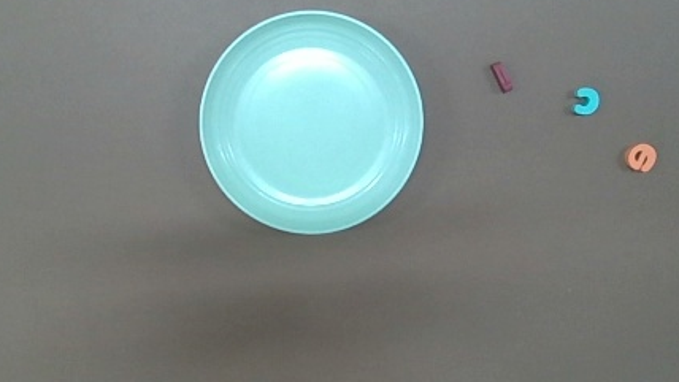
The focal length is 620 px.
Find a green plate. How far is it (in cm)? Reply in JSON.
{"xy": [311, 108], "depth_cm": 55.7}
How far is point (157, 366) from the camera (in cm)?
60.2
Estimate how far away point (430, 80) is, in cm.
56.1
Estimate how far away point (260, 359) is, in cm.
60.0
